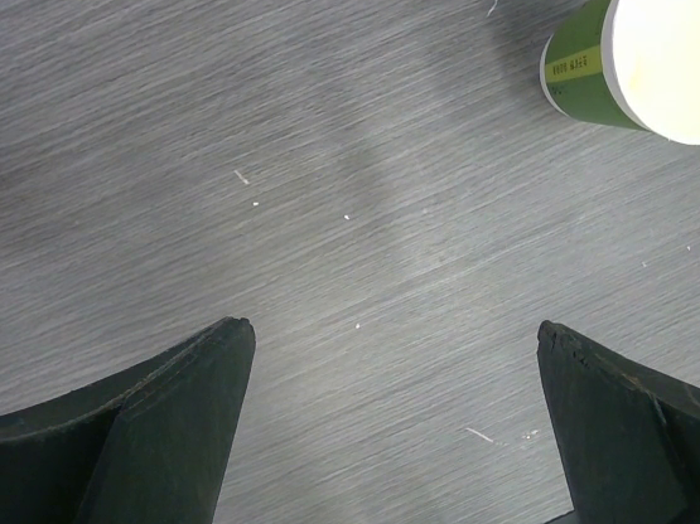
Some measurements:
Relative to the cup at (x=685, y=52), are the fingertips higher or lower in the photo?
lower
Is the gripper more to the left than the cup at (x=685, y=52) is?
yes
